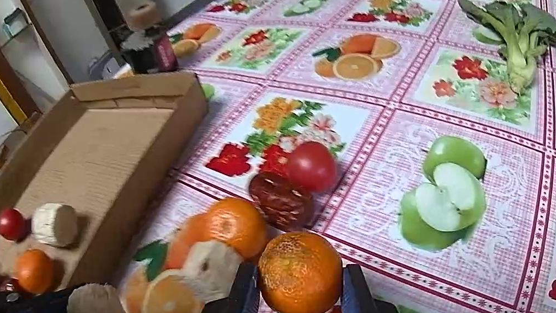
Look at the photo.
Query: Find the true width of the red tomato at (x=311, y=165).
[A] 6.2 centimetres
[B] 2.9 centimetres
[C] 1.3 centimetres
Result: [B] 2.9 centimetres
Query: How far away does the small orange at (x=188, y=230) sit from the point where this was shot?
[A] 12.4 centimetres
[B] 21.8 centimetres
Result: [B] 21.8 centimetres
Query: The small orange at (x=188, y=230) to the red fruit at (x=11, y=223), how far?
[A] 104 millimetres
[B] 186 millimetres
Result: [B] 186 millimetres
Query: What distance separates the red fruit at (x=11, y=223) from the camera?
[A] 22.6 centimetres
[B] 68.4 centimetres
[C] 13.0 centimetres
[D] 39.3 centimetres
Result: [A] 22.6 centimetres
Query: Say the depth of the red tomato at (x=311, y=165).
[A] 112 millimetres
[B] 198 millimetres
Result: [B] 198 millimetres
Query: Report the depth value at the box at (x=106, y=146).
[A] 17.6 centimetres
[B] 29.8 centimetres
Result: [B] 29.8 centimetres
